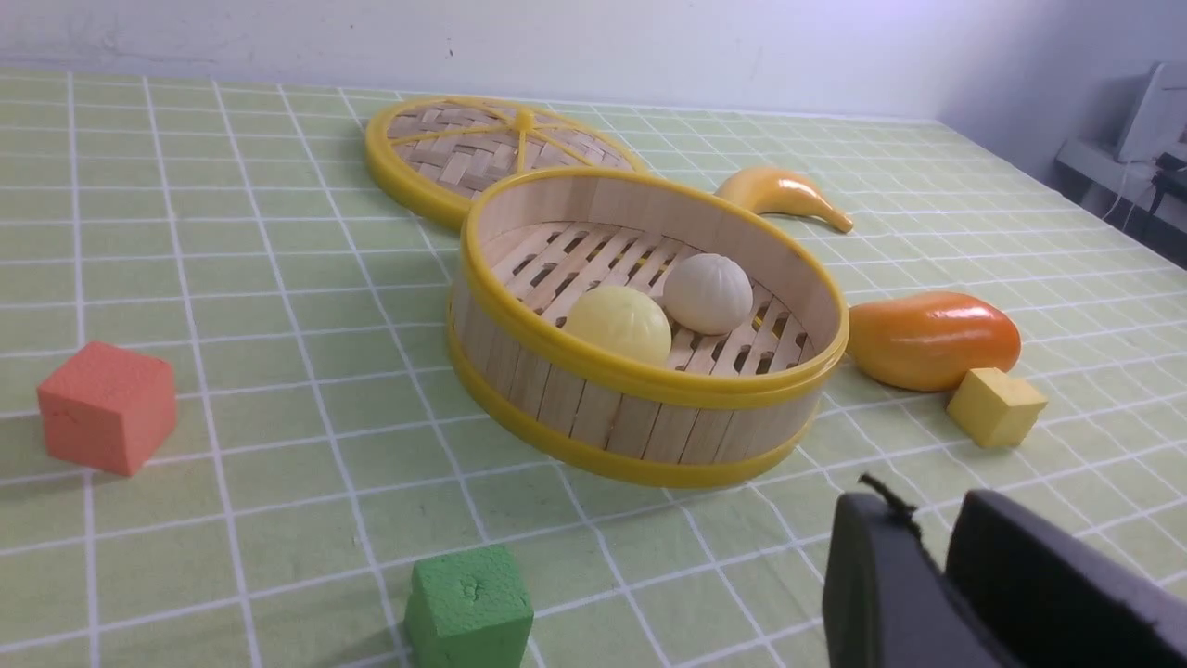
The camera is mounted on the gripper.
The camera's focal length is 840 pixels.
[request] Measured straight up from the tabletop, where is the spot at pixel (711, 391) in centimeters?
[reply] roughly 6.2cm
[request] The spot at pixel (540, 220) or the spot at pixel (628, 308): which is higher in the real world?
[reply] the spot at pixel (628, 308)
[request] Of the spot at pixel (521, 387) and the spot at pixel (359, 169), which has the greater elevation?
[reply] the spot at pixel (521, 387)
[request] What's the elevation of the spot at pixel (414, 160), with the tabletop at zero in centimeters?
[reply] roughly 2.0cm
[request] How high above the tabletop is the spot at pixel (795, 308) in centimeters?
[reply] roughly 4.1cm
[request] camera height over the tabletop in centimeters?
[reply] roughly 28.1cm
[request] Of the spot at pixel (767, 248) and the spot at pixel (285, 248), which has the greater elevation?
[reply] the spot at pixel (767, 248)
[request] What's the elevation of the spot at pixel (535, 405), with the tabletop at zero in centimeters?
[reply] roughly 2.3cm
